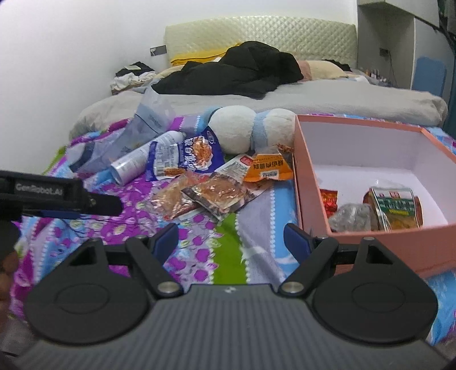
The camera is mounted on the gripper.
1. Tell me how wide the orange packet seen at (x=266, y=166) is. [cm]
roughly 4.7 cm
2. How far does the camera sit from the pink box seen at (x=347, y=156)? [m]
roughly 0.420 m
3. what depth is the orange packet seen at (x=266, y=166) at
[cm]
roughly 40.0 cm
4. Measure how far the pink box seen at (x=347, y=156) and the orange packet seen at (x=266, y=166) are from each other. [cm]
roughly 19.4 cm
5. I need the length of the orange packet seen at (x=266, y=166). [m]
roughly 0.078 m
